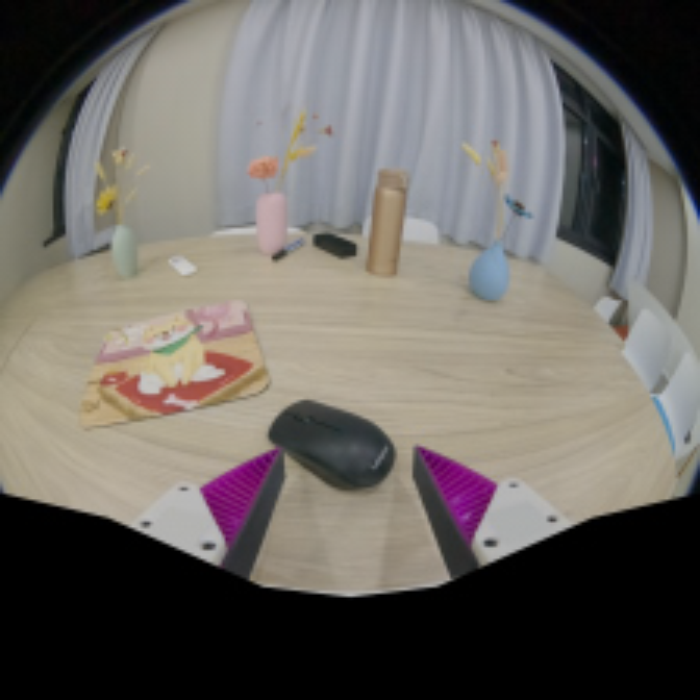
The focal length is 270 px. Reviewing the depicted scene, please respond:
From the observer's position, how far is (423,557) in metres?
0.151

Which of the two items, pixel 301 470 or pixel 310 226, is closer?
pixel 301 470

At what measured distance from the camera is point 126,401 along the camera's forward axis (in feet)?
0.730

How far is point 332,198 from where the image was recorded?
1.011m

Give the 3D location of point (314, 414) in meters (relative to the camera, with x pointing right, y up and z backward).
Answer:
(-0.030, -0.054, -0.223)

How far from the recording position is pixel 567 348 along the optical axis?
40.9cm

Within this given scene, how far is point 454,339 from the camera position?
387 mm

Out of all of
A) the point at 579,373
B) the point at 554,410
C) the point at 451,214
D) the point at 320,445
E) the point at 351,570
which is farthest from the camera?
the point at 451,214

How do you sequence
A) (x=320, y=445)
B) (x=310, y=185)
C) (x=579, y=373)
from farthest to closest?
(x=310, y=185) > (x=579, y=373) > (x=320, y=445)

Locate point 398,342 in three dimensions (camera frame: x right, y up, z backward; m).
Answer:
(0.064, 0.009, -0.364)

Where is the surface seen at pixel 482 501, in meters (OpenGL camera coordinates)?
(0.054, -0.062, -0.089)

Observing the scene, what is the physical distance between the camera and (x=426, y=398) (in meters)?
0.287

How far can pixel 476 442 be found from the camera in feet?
0.793

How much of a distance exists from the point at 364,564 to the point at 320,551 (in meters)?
0.033

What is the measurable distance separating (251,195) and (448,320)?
1039mm

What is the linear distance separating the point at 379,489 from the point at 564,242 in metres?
1.740

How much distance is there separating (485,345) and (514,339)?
0.077 m

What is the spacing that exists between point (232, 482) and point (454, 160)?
53.14 inches

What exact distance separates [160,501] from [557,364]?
0.517m

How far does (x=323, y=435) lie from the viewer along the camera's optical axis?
0.673 feet

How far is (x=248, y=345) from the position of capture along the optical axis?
12.79 inches

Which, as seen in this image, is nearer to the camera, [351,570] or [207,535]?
[207,535]
